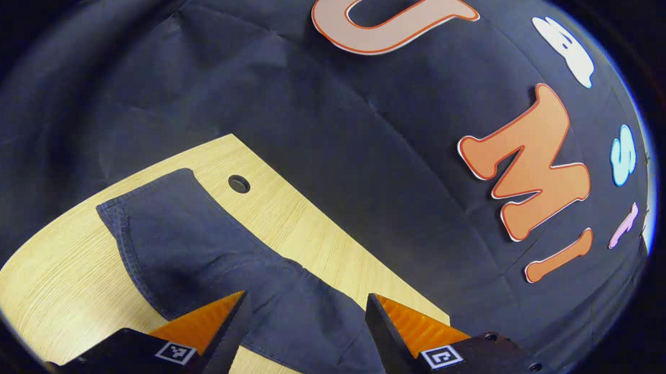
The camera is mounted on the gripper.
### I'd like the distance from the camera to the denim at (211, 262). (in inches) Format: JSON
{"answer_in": 13.0}

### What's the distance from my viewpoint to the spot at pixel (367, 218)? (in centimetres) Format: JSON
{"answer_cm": 64.5}

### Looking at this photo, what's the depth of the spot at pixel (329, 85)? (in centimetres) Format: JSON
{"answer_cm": 48.5}

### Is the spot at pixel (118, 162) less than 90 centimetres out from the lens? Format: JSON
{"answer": true}

